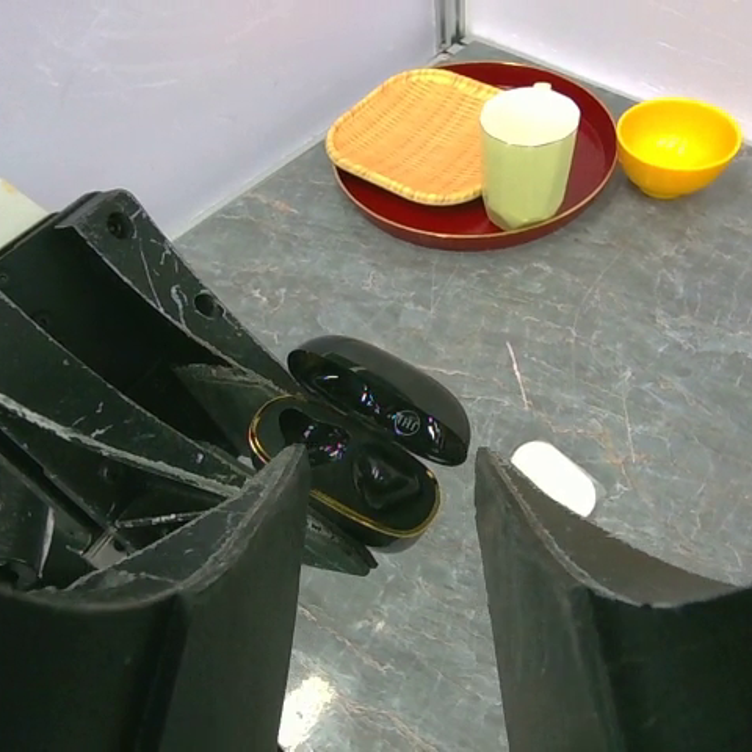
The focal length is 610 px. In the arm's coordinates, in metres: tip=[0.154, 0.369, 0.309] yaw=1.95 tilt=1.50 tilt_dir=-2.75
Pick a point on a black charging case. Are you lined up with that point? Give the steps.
Black charging case: pixel (368, 411)
Where the gripper would land if lowered vertically: (396, 481)
Offset right in the picture ≈ -0.006 m
Offset up in the picture ≈ 0.017 m
Picture right, in the arm's axes = (cos(yaw), sin(yaw)) = (cos(1.95), sin(1.95)) = (-0.370, 0.929)
Picture up, in the arm's axes = (-sin(yaw), cos(yaw)) = (-0.929, -0.370)
Move = offset right · picture right + offset up · picture up = -0.006 · (-0.370, 0.929) + 0.017 · (-0.929, -0.370) = (-0.014, -0.012) m
New position = tip + move = (0.154, 0.369) + (-0.014, -0.012) = (0.140, 0.357) m
Distance to move = √((-0.014)² + (-0.012)²) = 0.018 m
Lined up (within 0.02 m)? 0.018 < 0.02, so yes
